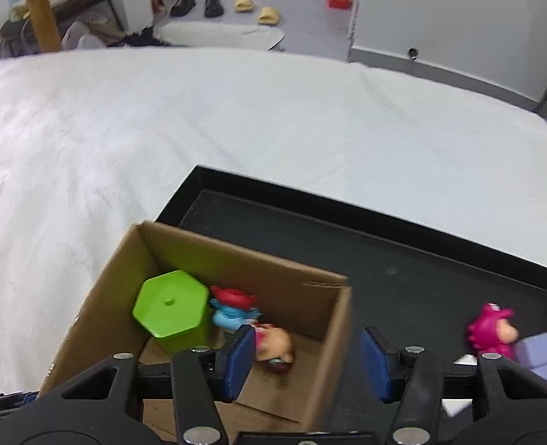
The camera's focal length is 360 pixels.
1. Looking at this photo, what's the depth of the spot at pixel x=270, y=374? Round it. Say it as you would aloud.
twenty-five centimetres
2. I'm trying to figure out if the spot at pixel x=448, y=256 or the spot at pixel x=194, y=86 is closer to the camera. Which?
the spot at pixel x=448, y=256
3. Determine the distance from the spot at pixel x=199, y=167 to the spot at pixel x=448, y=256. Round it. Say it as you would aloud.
twenty-six centimetres
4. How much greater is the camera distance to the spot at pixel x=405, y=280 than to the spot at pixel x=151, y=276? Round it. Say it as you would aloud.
five centimetres
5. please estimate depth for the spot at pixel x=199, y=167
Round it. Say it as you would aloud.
thirty-five centimetres
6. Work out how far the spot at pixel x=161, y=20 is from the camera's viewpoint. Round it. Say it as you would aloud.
one hundred seventy centimetres
